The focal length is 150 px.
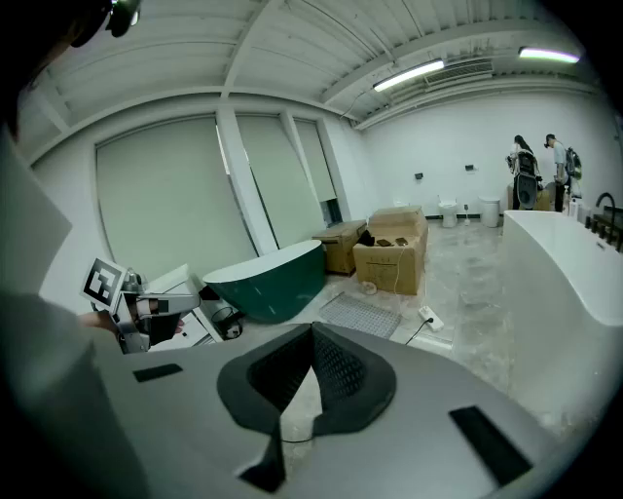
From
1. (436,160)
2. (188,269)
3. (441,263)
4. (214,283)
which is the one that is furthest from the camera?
(436,160)

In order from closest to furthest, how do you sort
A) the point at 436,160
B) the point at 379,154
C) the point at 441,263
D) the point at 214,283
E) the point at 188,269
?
1. the point at 214,283
2. the point at 188,269
3. the point at 441,263
4. the point at 436,160
5. the point at 379,154

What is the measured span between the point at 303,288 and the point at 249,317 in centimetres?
70.6

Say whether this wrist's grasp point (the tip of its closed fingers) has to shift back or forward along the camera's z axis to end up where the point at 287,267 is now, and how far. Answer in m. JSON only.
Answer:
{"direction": "forward", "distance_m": 1.095}

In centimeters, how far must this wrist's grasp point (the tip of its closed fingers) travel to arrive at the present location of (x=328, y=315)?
125.0

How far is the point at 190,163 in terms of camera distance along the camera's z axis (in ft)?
4.082

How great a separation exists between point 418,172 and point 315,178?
2.303m

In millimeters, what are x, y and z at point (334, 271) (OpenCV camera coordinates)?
(275, 256, 1841)

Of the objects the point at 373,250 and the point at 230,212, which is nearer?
the point at 373,250

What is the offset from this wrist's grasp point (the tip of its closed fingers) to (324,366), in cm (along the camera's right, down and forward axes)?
(1.5, 2.5, -2.3)

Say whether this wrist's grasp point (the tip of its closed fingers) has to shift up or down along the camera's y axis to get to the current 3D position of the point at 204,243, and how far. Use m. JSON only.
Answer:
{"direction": "up", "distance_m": 0.146}

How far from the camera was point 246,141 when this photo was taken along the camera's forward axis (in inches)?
58.37

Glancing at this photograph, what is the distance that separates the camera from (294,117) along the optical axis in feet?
6.425

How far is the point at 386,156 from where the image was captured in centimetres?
289.0

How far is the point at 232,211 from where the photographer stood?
164.2cm

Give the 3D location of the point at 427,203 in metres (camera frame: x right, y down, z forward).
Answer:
(2.552, -1.069, 2.681)

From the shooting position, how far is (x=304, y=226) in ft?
6.802

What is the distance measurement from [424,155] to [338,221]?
240.4cm

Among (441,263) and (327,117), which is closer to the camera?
(441,263)

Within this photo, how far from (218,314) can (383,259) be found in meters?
1.712

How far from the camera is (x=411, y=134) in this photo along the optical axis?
2.284m

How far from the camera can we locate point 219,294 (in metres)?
0.990

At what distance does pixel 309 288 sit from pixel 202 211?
1472mm

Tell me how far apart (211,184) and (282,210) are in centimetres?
93.4

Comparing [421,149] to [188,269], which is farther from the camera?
[421,149]

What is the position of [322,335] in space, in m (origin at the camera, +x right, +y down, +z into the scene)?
(0.007, 0.056, 0.089)

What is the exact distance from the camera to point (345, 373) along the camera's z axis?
0.218ft
